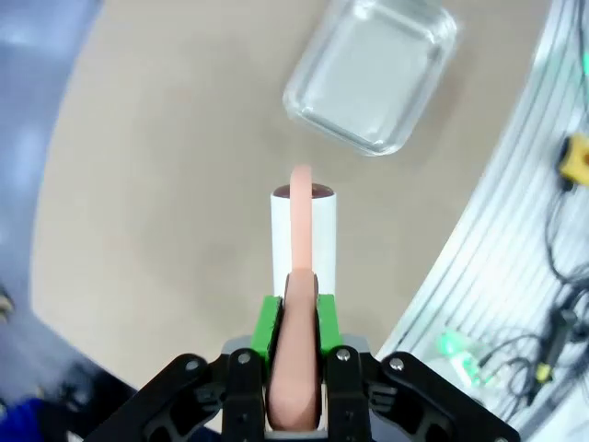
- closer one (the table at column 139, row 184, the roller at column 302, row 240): the roller
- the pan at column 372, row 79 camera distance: 35.7cm
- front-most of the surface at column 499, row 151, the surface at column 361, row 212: the surface at column 361, row 212
